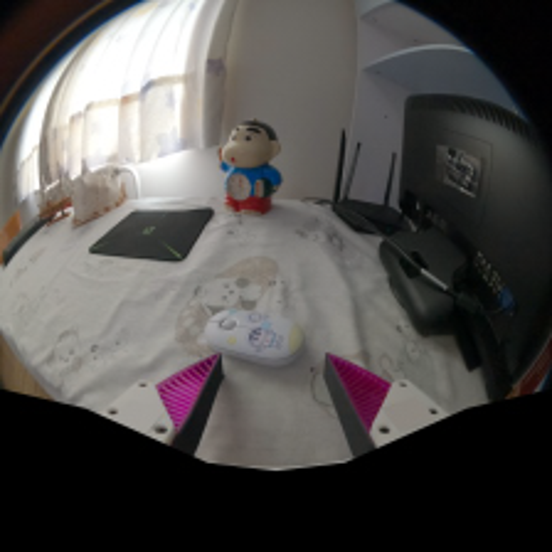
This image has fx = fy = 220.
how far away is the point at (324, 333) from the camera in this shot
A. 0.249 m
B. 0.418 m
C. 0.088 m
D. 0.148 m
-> A
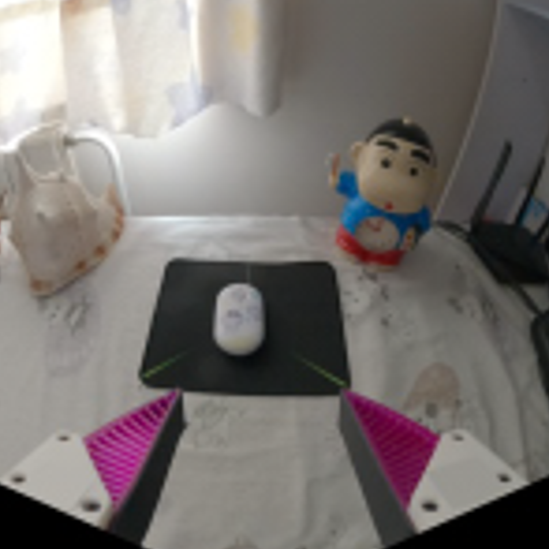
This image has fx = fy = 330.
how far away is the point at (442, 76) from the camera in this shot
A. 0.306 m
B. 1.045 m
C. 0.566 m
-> C
